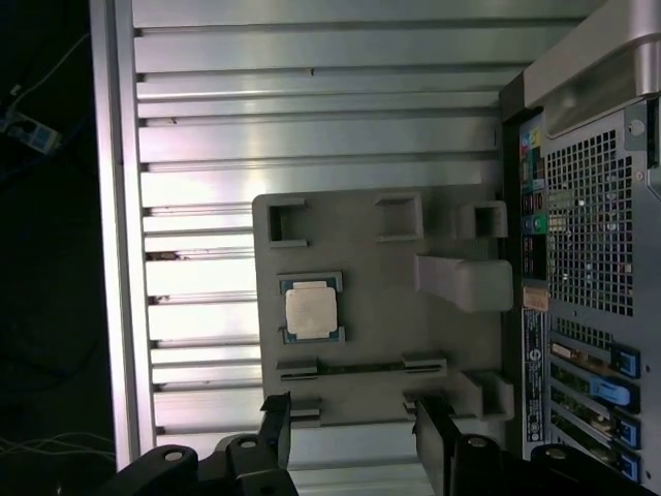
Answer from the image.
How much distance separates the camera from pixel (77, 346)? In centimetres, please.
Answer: Depth: 116.4 cm.
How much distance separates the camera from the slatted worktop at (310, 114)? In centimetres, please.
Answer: Depth: 36.4 cm.
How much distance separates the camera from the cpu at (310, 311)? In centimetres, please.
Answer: Depth: 34.8 cm.
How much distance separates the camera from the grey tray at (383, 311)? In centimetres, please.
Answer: Depth: 36.4 cm.
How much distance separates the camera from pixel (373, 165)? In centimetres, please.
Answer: Depth: 36.6 cm.
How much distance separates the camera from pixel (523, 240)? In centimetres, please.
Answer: Depth: 35.2 cm.
